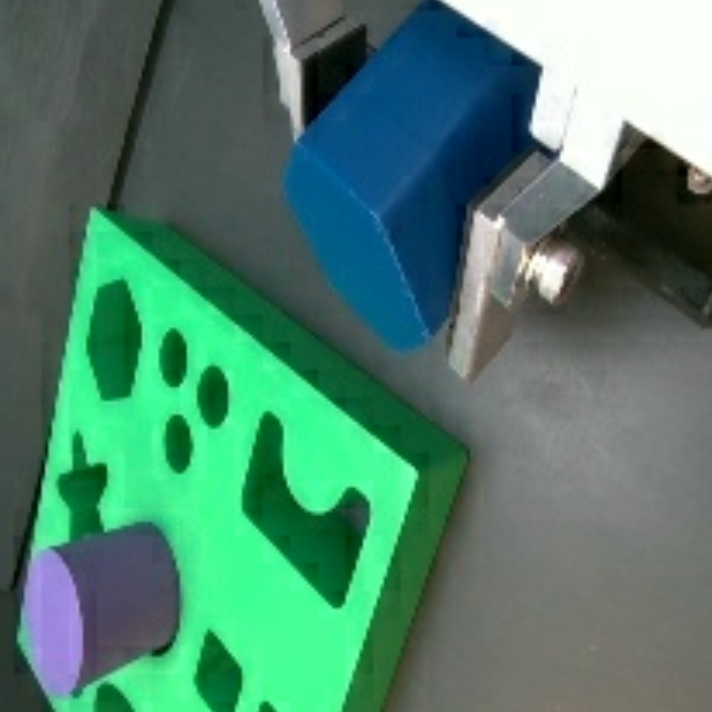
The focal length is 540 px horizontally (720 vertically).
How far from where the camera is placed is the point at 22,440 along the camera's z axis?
42.1cm

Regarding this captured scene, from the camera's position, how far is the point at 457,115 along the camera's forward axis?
11.8 cm

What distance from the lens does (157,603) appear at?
0.258m

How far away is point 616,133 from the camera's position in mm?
90

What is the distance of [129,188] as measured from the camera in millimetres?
371

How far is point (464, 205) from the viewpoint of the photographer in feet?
0.405

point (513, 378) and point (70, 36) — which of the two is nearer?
point (513, 378)

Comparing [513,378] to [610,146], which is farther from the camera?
[513,378]

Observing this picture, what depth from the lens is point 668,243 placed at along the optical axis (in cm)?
18.7

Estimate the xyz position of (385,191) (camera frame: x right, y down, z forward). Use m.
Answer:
(0.006, -0.026, 0.113)

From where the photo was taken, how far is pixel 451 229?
0.403 ft

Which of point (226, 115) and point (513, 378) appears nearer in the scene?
point (513, 378)

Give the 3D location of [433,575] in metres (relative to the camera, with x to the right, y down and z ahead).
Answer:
(0.036, 0.075, 0.245)

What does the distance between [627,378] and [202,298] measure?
0.186 metres

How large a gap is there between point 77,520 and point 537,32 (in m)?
0.335

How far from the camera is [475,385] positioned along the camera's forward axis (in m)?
0.235

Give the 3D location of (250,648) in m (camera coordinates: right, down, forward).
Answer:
(-0.047, 0.099, 0.241)

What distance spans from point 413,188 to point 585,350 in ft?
0.412

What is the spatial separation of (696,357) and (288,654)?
0.595ft

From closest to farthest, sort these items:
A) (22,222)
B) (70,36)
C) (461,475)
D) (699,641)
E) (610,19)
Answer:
(610,19) → (699,641) → (461,475) → (70,36) → (22,222)

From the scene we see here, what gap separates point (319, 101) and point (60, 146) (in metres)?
0.288

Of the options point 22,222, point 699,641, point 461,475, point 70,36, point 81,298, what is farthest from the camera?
point 22,222

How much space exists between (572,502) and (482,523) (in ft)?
0.127
